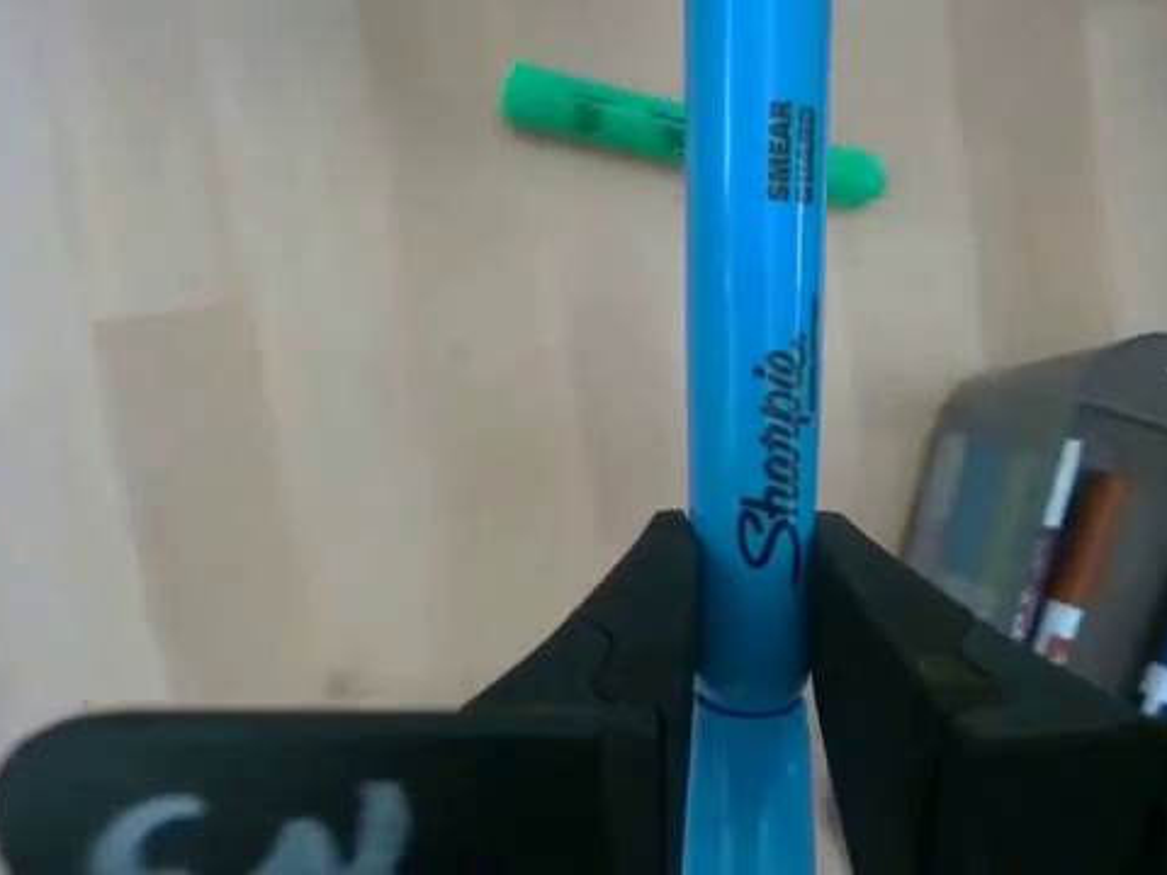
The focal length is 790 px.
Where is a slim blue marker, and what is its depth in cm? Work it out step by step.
Location: (771, 132)
Endpoints: (690, 437), (816, 437)
Size in pixels = 816 - 690 = 126 px
Real size ≈ 1.5 cm
Distance = focal length · real size / size in pixels = 790 · 1.5 / 126 = 9.4 cm
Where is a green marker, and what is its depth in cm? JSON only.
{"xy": [570, 108], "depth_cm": 23.2}
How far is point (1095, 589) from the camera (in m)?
0.28
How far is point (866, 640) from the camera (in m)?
0.08
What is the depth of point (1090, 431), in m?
0.28
